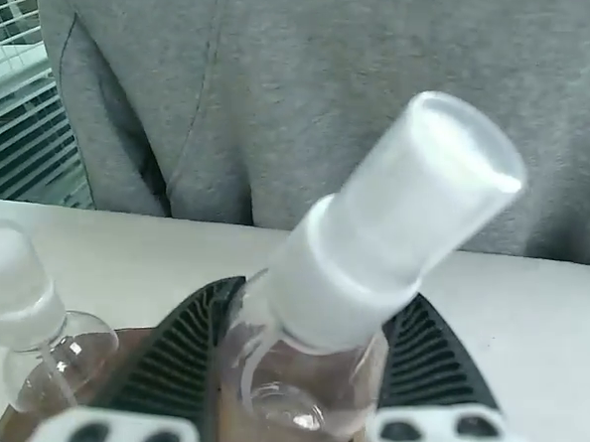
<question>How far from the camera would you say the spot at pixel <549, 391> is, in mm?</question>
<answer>238 mm.</answer>
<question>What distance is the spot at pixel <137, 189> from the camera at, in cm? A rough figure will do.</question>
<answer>42 cm.</answer>
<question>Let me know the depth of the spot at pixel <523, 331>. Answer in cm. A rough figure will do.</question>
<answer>27 cm.</answer>
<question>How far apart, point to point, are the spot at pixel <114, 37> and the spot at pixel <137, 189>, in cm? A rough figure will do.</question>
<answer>14 cm.</answer>
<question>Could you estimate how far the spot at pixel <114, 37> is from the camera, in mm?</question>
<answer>327 mm.</answer>
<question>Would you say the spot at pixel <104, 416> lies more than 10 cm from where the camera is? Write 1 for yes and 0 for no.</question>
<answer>0</answer>
